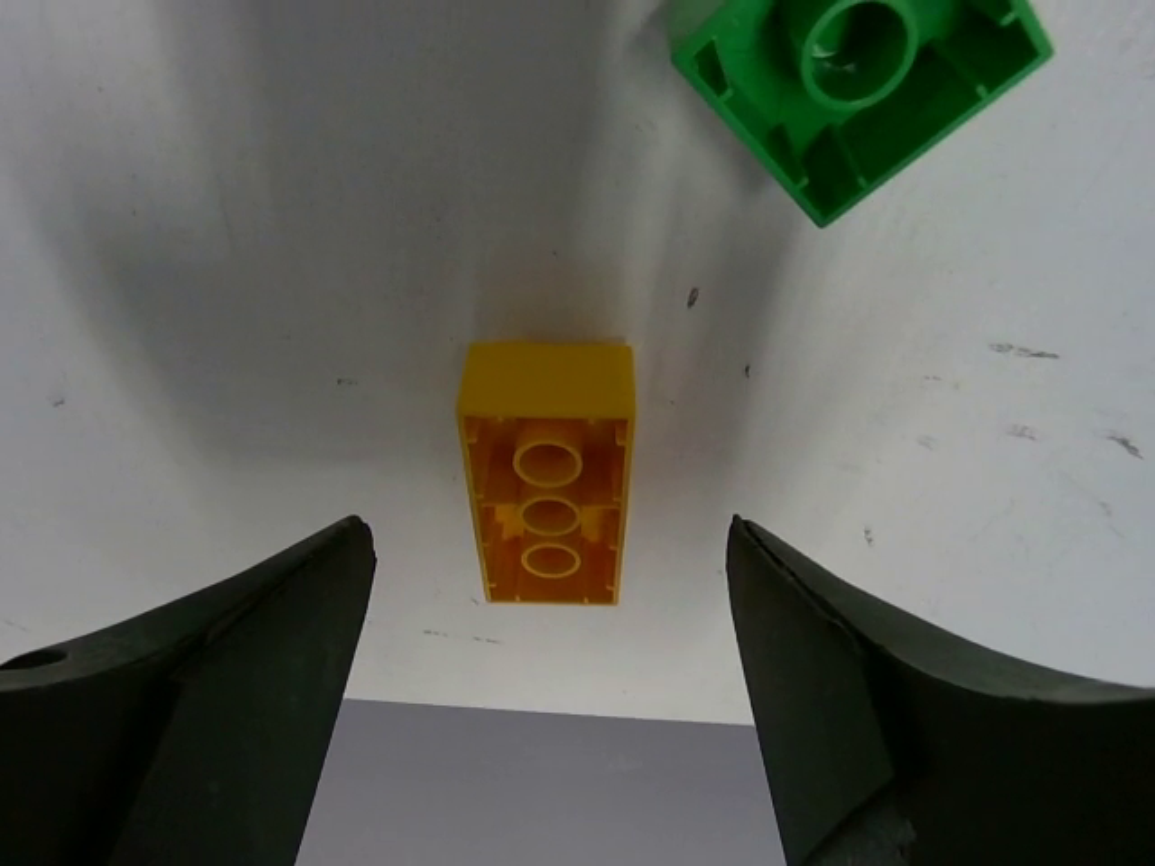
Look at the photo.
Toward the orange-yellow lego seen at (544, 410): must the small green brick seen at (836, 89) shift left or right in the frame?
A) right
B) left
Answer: B
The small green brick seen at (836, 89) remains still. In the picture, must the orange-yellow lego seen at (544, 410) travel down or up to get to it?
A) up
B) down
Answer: A
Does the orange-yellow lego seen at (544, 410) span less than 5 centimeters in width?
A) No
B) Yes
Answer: B
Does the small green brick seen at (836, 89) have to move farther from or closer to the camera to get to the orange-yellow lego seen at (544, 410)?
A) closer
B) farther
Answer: B
